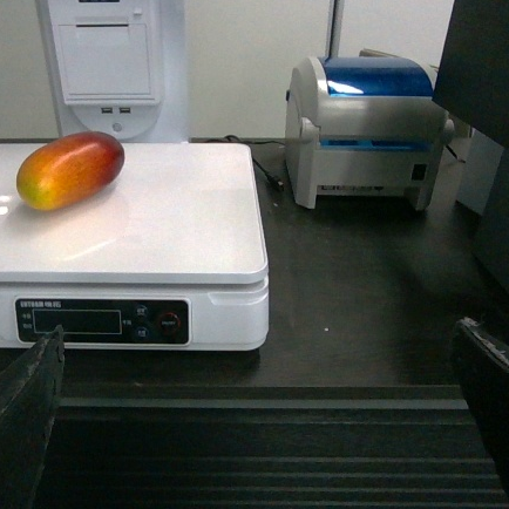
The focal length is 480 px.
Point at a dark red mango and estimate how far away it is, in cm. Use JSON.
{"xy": [70, 170], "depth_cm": 41.0}
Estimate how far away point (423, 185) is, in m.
0.61
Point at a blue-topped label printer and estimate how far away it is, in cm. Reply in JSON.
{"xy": [370, 128], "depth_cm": 57.1}
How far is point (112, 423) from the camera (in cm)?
37.2
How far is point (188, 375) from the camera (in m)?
0.38
